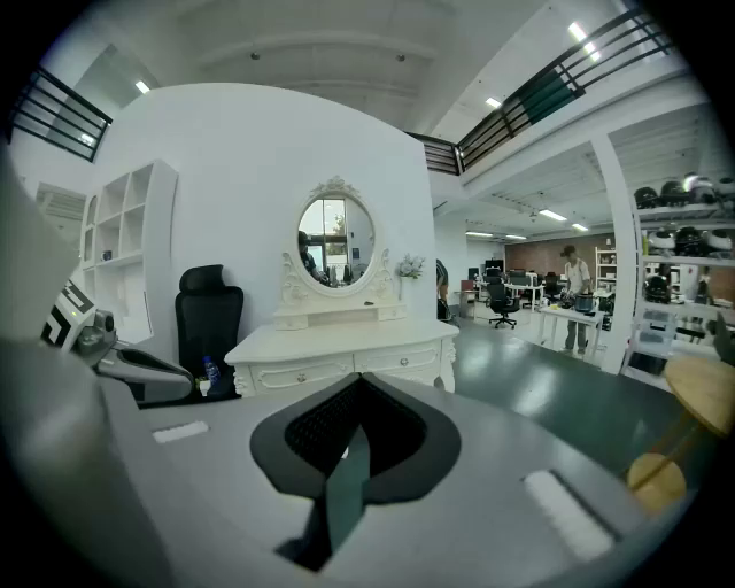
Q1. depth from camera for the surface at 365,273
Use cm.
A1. 101.0 centimetres

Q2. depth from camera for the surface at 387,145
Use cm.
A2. 100.7 centimetres

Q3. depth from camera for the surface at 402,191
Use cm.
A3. 105.6 centimetres

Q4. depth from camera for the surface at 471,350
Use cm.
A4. 211.8 centimetres

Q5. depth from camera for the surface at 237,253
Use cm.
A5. 86.7 centimetres

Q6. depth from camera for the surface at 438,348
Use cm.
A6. 69.5 centimetres

